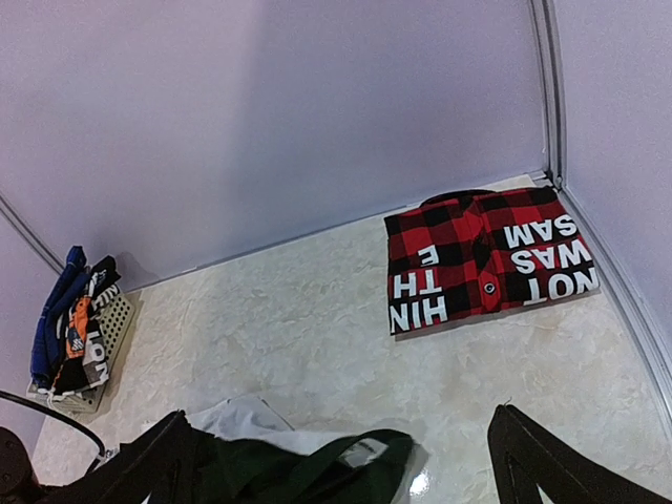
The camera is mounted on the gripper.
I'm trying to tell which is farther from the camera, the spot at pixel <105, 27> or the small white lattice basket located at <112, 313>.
Farther: the small white lattice basket located at <112, 313>
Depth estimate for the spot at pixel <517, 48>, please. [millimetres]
I'd say 443 mm.
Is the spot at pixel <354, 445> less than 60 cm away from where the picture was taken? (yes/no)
yes
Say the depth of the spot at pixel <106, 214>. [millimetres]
Around 672 mm.
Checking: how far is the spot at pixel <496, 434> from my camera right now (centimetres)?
Approximately 8.9 cm.
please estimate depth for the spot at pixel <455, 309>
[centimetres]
It's roughly 40.9 cm from the lens.
